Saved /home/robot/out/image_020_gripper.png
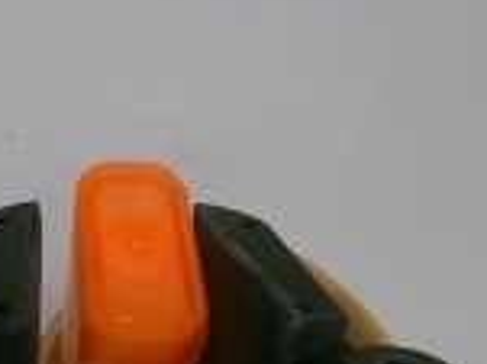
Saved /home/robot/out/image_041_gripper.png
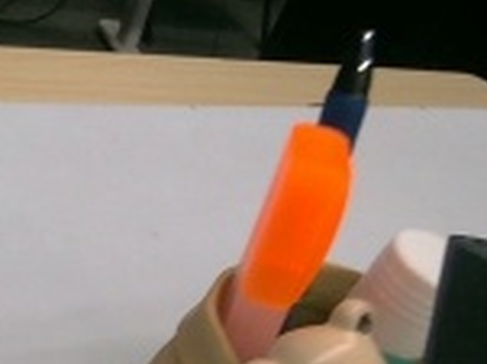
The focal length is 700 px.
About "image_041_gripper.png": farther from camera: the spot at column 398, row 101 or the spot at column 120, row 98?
Seen from the camera, of the spot at column 398, row 101 and the spot at column 120, row 98 the further one is the spot at column 398, row 101.
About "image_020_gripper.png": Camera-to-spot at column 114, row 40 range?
From the lens, the spot at column 114, row 40 is about 28.8 cm away.
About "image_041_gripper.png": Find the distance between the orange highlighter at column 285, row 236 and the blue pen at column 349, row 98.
Measured in 3D, the distance from the orange highlighter at column 285, row 236 to the blue pen at column 349, row 98 is 4.4 cm.
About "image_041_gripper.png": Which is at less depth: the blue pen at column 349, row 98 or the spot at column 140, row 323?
Of the spot at column 140, row 323 and the blue pen at column 349, row 98, the one nearer the lens is the blue pen at column 349, row 98.
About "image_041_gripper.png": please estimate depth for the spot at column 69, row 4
The range from the camera to the spot at column 69, row 4 is 199.3 cm.
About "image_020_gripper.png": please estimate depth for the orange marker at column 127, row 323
The distance from the camera to the orange marker at column 127, row 323 is 7.9 cm.
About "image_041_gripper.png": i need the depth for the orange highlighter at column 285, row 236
The orange highlighter at column 285, row 236 sits 16.8 cm from the camera.
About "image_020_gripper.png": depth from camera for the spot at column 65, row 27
Relative to the camera, the spot at column 65, row 27 sits at a depth of 28.3 cm.
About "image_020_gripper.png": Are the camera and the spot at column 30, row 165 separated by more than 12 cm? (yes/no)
Yes
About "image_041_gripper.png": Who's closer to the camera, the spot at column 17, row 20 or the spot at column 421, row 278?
In the depth comparison of the spot at column 17, row 20 and the spot at column 421, row 278, the closer one is the spot at column 421, row 278.
